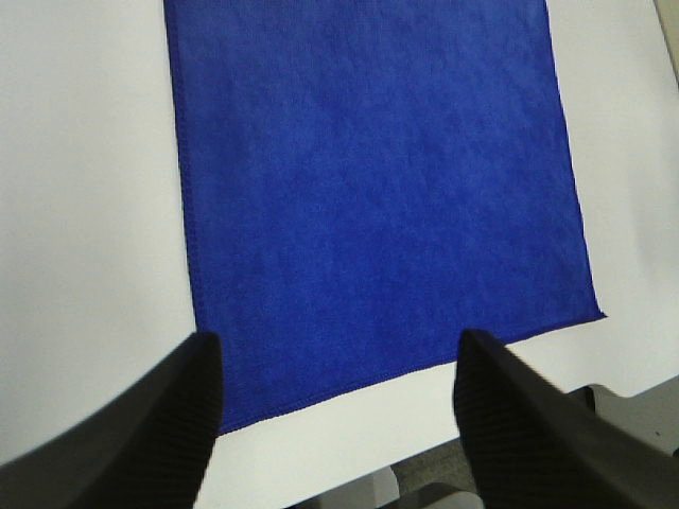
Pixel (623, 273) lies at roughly 47.1 cm from the camera.
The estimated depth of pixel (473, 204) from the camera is 37.4 cm.
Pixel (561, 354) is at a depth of 40.9 cm.
